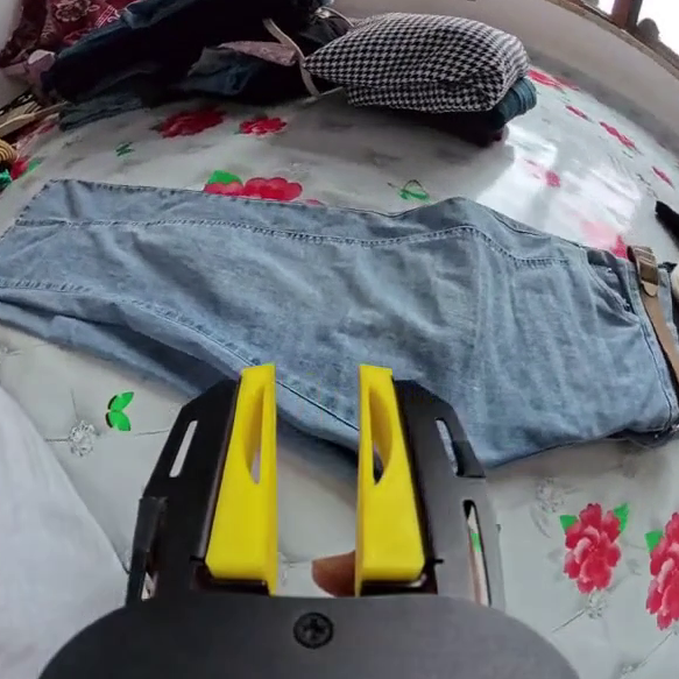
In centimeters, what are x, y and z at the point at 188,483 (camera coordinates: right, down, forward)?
(-3.7, 3.5, 6.9)

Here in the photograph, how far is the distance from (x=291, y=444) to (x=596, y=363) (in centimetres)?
30.5

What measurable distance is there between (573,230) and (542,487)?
14.80 inches

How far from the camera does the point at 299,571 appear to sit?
0.640 ft

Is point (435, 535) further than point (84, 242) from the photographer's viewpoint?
No

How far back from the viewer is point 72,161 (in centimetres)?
48.2

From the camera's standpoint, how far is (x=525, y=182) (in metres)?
0.458

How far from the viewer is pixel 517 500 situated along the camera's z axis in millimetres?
232

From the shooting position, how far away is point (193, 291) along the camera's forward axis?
11.58 inches

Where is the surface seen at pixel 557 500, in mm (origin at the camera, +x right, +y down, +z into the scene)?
(196, 133, 233)

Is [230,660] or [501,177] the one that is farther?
[501,177]

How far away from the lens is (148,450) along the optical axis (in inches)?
9.03

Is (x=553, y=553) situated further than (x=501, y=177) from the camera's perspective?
No

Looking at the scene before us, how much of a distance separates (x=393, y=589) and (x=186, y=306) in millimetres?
291

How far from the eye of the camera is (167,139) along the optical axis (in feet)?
1.612

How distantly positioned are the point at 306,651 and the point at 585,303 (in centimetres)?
39.5

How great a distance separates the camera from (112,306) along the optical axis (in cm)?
27.5

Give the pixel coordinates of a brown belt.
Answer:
(656, 315)
